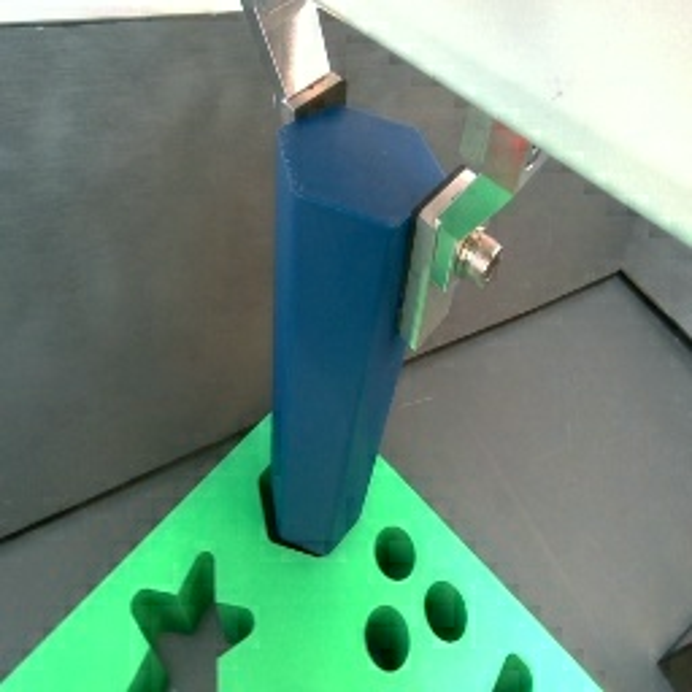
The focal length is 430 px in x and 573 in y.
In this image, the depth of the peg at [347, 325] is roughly 125 millimeters.
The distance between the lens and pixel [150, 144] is 260 millimeters.
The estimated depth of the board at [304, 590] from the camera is 205 millimeters.
